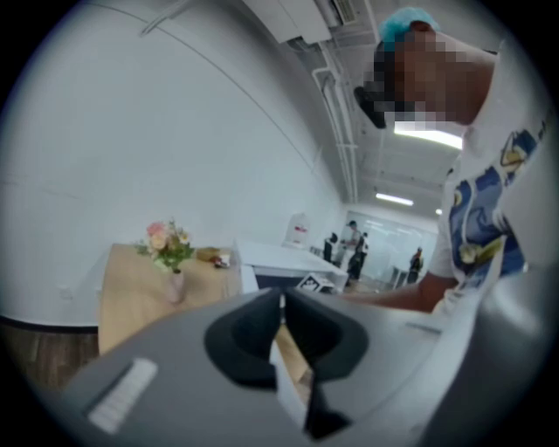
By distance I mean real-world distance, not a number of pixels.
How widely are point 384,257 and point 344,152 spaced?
400.0 cm

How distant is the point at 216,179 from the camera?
3.186 feet

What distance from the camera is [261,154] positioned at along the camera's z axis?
4.276 feet

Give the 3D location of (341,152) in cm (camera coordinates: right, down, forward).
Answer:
(125.9, -147.6, 241.6)

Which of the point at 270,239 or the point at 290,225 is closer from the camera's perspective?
the point at 270,239

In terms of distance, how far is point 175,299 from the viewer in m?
0.34

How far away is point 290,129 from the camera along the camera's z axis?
5.149ft

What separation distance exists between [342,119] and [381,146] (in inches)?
43.48

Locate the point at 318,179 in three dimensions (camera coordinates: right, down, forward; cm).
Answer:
(80.0, -92.7, 266.0)

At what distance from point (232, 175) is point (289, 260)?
0.94m

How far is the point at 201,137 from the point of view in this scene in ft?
2.54

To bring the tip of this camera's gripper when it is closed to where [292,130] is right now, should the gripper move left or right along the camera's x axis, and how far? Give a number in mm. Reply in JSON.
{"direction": "right", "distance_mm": 152}

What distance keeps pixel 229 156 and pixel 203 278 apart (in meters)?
0.95

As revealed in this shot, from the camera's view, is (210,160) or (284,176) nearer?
(210,160)

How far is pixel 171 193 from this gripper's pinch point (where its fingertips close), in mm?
979

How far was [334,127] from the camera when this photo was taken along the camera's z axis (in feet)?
5.92

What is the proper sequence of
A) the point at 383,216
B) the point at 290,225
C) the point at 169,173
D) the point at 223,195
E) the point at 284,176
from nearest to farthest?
the point at 169,173 → the point at 223,195 → the point at 284,176 → the point at 290,225 → the point at 383,216

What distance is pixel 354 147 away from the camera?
207.0cm

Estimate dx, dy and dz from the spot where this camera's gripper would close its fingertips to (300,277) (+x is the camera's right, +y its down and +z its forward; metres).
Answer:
(0.062, 0.135, 0.324)

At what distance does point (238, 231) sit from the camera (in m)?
1.30

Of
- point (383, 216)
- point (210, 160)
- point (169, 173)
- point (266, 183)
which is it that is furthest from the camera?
point (383, 216)

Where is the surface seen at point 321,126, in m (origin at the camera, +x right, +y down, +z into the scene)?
(0.858, -2.020, 2.316)

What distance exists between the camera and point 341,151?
2386 millimetres

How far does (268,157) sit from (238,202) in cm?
64.4

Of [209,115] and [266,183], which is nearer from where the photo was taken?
[209,115]

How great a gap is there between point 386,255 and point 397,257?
1.441 ft

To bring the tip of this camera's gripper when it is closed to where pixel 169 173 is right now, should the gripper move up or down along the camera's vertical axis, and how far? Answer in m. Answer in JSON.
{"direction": "up", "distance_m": 0.377}
